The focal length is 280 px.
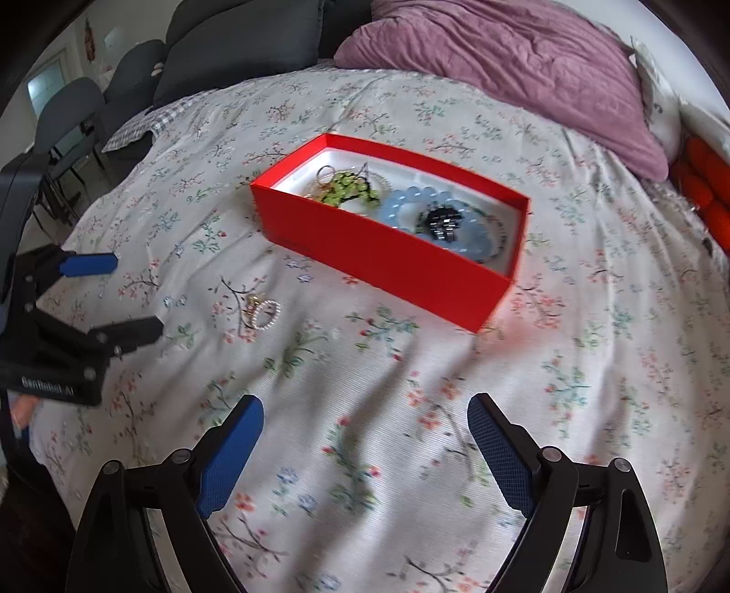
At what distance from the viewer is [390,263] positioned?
0.163 metres

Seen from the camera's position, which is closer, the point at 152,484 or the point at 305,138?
the point at 152,484

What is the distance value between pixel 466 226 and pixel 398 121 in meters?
0.229

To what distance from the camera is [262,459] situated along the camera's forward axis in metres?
0.135

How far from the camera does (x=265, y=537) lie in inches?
4.30

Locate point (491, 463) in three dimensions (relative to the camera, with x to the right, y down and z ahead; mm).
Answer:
(44, 50, 83)

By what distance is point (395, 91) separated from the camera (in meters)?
0.313

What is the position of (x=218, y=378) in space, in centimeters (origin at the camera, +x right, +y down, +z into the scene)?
(-9.3, 3.6, 15.9)

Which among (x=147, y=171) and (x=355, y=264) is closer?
(x=355, y=264)

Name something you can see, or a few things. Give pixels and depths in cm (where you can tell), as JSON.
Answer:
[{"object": "purple pillow", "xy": [502, 59]}, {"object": "open red box", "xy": [388, 257], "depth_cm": 15.9}, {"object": "light blue bead bracelet", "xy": [402, 210]}]

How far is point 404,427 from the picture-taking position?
142mm

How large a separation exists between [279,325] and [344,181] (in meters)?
0.105

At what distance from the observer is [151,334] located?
0.136m

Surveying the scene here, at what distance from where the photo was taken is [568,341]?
162 mm

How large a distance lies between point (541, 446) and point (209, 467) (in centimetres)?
16.6

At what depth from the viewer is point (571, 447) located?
130mm

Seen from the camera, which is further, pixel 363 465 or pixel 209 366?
pixel 209 366

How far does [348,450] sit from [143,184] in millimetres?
495
